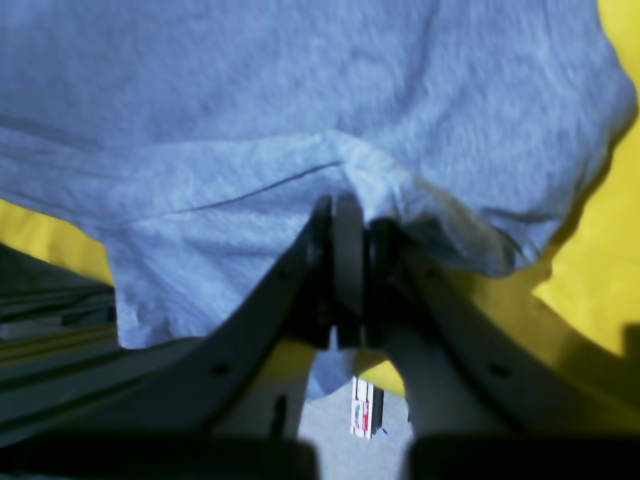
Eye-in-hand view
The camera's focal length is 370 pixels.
What's the distance to the shirt seen at (273, 87) from the camera position, in m? Leave out the unit.
0.225
From this vantage point, how far off is the surface at (34, 355), in m? Leave out the unit.
0.318
Of the surface at (349, 34) and the surface at (573, 328), which has the smaller depth?
surface at (573, 328)
Using depth, how far is the surface at (268, 101) from the shirt seen at (273, 87), in m? Leave out the unit.
0.009
I'm wondering how far the surface at (299, 106) is from the surface at (451, 106). In m, please. Leave out the unit.
0.089
